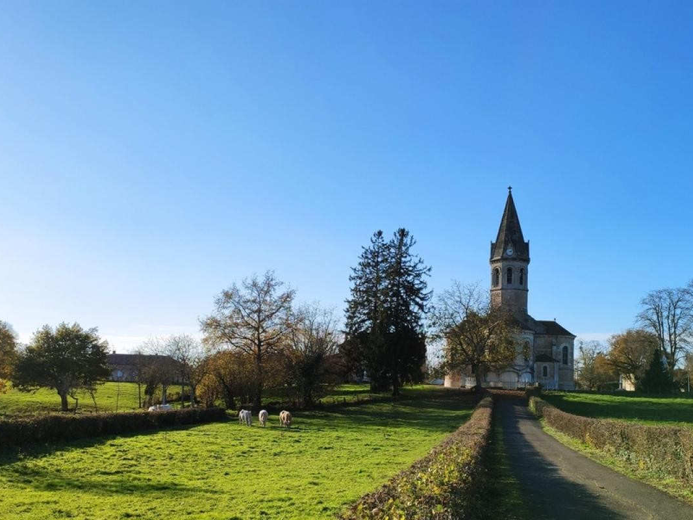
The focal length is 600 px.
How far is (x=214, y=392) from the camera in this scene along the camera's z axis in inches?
1809

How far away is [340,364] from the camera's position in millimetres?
57065

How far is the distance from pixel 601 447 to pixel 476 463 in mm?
10447

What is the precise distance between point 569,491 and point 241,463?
9.58 m

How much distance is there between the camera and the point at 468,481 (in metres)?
10.1

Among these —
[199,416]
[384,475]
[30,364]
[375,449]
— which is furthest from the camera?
[30,364]

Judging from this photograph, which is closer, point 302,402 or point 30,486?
point 30,486

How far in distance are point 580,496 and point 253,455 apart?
11.2 m

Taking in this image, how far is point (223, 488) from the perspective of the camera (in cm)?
1372

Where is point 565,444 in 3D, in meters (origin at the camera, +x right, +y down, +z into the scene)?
(8.94, 7.53, 24.04)

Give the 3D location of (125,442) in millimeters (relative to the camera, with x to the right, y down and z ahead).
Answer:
(-8584, 7108, 23424)

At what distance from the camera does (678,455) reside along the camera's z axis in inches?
560

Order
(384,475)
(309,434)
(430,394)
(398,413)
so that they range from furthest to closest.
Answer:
(430,394) > (398,413) > (309,434) > (384,475)

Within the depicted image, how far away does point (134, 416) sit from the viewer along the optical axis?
94.4 feet

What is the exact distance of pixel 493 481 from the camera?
47.2 feet

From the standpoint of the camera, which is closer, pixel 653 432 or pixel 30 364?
pixel 653 432

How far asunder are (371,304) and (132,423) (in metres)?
33.4

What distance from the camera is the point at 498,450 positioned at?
847 inches

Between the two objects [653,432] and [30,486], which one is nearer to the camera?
[30,486]

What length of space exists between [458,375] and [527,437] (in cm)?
5190

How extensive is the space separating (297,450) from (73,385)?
37471 mm

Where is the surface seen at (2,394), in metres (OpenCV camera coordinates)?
(-33.33, 13.07, 58.79)

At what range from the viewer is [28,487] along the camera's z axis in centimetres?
1341
